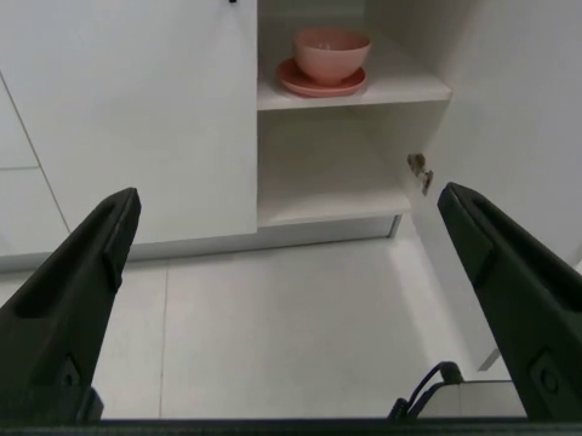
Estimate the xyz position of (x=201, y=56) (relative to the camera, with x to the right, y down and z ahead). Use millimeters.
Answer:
(-134, -241, 586)

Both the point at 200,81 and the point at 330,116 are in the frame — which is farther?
the point at 330,116

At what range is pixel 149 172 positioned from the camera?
2.260 ft

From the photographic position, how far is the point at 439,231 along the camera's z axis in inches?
32.79

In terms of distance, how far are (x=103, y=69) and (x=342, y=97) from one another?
38.9 centimetres

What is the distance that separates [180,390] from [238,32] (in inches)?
23.43

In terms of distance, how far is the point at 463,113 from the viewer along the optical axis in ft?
2.37

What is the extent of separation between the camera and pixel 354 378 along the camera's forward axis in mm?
725

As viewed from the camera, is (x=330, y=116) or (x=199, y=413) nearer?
(x=199, y=413)

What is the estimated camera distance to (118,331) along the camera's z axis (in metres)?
0.75

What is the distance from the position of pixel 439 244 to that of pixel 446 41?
39.2 cm

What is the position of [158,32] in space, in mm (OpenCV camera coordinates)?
(-189, -265, 554)

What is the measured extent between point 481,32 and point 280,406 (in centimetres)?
70.0

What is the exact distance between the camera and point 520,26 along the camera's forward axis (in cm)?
59.1

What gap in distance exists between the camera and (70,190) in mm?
682

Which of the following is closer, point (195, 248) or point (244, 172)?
point (244, 172)

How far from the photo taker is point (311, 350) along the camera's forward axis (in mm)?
756
